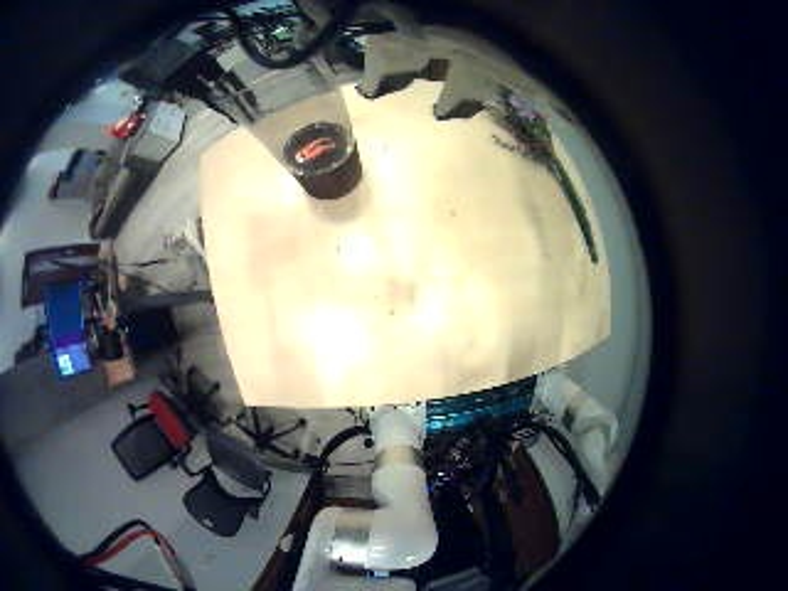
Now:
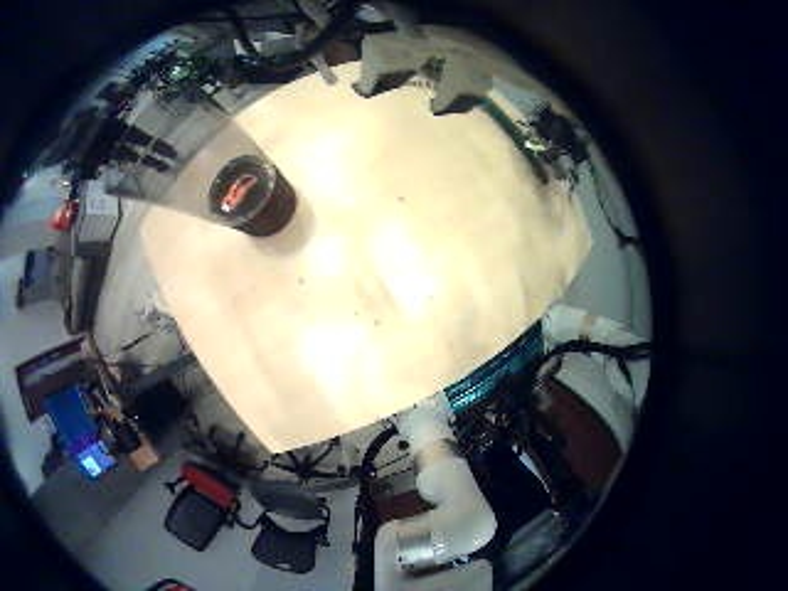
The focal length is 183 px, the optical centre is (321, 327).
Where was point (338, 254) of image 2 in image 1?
[380, 239]
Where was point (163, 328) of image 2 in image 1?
[184, 258]
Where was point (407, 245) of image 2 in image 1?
[444, 254]
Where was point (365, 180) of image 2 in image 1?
[427, 186]
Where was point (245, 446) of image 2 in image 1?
[215, 398]
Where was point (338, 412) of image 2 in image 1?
[323, 386]
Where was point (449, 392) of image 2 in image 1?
[430, 409]
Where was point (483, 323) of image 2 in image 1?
[486, 354]
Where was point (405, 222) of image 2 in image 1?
[449, 235]
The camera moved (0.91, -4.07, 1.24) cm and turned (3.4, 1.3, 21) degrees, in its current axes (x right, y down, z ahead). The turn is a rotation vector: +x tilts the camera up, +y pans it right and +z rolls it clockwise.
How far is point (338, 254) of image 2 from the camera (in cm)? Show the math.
In image 1: (380, 239)
Lens distortion: too large to triangulate
Depth ≈ 29.0 cm
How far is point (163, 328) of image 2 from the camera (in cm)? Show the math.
In image 1: (184, 258)
Lens distortion: too large to triangulate
Depth ≈ 129.8 cm
